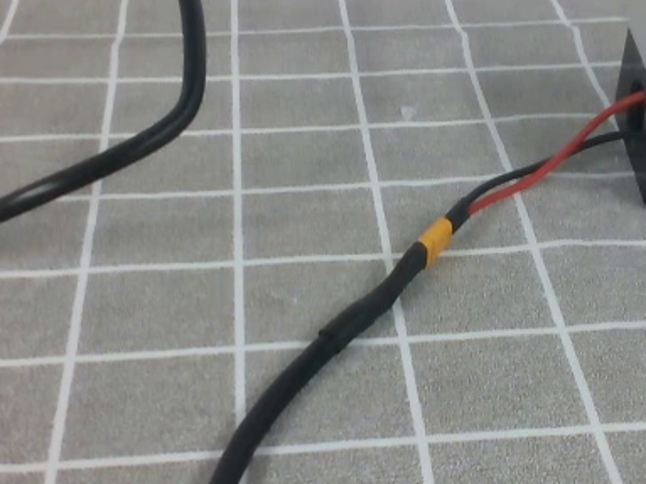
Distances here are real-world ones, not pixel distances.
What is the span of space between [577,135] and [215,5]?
0.184 m

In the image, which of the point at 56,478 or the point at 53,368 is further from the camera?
the point at 53,368

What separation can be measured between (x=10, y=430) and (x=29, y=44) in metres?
0.217

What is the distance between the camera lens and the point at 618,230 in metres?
0.341

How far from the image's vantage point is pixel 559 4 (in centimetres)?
46.9

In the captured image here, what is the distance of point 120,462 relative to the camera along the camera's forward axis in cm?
27.0

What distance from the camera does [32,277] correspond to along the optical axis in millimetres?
330

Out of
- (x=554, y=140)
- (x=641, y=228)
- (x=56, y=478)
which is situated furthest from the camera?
(x=554, y=140)

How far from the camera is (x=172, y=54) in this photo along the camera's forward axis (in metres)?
0.437

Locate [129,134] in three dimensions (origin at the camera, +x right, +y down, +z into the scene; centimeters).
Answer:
(-7.3, -4.0, 39.2)

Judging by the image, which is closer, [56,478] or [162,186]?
[56,478]

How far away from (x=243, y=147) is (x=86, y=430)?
0.465ft

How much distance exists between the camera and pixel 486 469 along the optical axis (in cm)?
26.4

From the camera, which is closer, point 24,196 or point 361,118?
point 24,196

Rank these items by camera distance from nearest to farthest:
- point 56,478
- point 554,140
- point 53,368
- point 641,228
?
point 56,478 → point 53,368 → point 641,228 → point 554,140

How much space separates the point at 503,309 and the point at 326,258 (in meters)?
0.061

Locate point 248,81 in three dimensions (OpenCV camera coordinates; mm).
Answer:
(-30, -65, 423)

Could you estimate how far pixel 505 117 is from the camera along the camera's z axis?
1.306 ft

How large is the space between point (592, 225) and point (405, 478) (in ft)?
0.414

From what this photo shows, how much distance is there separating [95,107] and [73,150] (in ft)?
0.096

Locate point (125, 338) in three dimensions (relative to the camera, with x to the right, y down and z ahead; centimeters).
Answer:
(-5.9, 2.9, 30.7)

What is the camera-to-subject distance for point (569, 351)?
0.297 metres

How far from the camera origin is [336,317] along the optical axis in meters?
0.307
